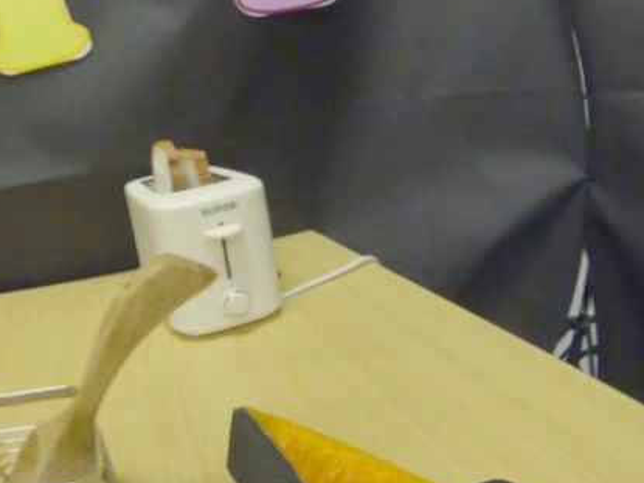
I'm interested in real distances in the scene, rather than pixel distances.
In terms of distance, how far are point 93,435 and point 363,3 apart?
715mm

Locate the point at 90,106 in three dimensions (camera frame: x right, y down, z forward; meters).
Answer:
(-0.300, -0.212, 0.618)

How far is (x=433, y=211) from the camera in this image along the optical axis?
81.3cm

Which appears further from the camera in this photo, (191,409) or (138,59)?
(138,59)

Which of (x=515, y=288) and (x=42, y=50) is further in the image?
(x=515, y=288)

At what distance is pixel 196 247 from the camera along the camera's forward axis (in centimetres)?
48.9

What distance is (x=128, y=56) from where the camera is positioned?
61.2 cm

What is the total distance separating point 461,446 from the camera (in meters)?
0.33

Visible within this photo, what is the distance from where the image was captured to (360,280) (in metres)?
0.66

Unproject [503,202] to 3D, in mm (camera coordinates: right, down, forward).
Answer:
(293, -63, 768)

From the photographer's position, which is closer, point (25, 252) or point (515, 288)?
point (25, 252)

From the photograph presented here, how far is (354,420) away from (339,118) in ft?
1.68

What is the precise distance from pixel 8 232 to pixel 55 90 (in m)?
0.25

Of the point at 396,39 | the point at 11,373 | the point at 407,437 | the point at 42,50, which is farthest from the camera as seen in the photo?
the point at 396,39

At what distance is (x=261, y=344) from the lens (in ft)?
1.67

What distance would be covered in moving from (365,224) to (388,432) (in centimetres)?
49.3

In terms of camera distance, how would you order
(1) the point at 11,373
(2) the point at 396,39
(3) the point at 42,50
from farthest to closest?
(2) the point at 396,39, (3) the point at 42,50, (1) the point at 11,373

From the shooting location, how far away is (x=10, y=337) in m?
0.52

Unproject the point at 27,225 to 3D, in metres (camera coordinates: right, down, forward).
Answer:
(-0.421, -0.027, 0.649)

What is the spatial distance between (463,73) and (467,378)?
1.688ft

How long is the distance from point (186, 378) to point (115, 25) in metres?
0.52

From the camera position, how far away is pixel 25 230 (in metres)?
0.65

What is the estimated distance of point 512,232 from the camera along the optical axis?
77.2 centimetres
